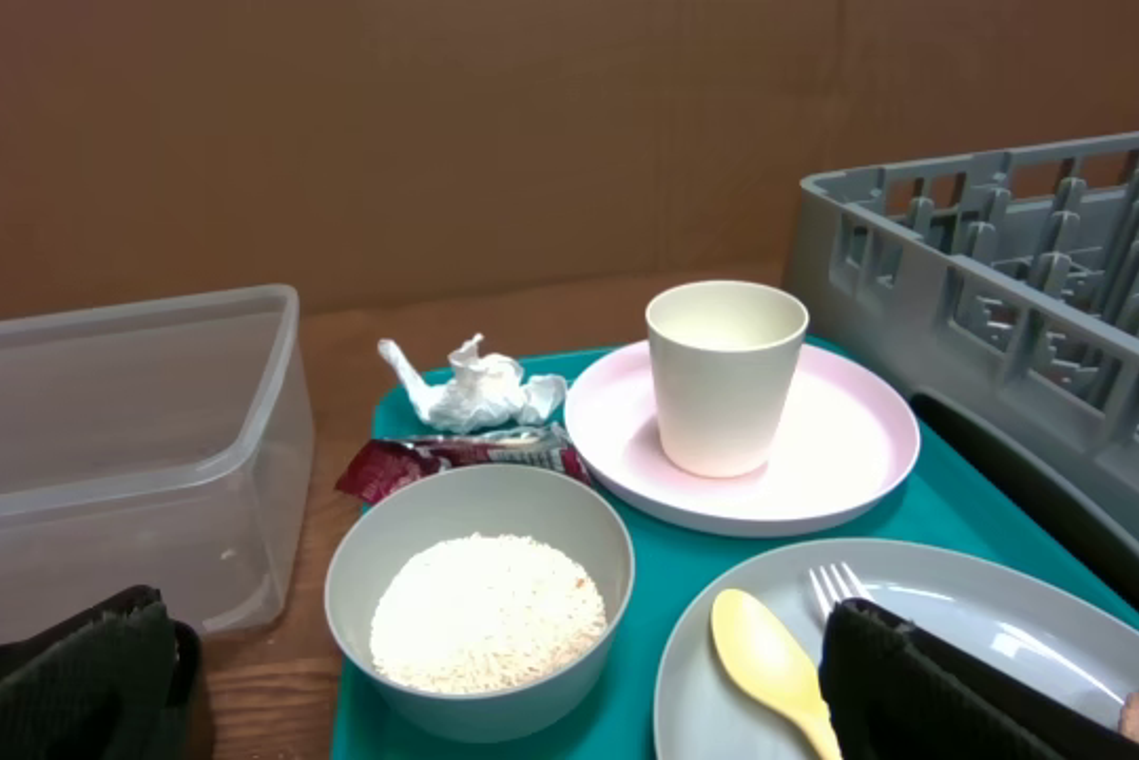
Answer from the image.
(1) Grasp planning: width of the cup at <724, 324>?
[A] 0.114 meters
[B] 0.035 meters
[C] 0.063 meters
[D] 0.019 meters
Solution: [C]
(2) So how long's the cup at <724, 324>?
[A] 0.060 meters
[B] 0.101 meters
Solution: [B]
